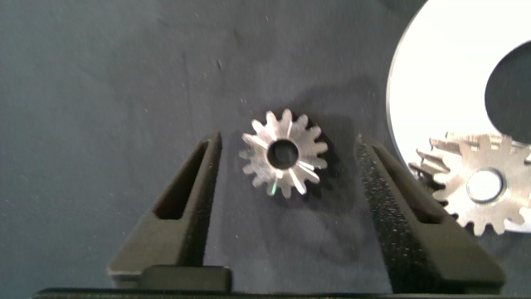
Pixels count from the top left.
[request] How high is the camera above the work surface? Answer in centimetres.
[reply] 15.1 centimetres
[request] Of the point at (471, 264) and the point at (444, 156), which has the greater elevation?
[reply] the point at (471, 264)
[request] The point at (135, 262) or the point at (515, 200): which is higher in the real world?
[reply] the point at (135, 262)
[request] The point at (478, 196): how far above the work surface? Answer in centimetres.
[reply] 3.2 centimetres
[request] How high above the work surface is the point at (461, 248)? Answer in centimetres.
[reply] 7.9 centimetres
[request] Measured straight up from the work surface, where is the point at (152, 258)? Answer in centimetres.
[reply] 9.3 centimetres
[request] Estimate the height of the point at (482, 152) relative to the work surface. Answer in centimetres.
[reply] 3.5 centimetres
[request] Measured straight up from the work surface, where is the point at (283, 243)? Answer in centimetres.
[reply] 0.0 centimetres
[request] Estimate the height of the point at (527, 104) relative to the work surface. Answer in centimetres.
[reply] 0.0 centimetres
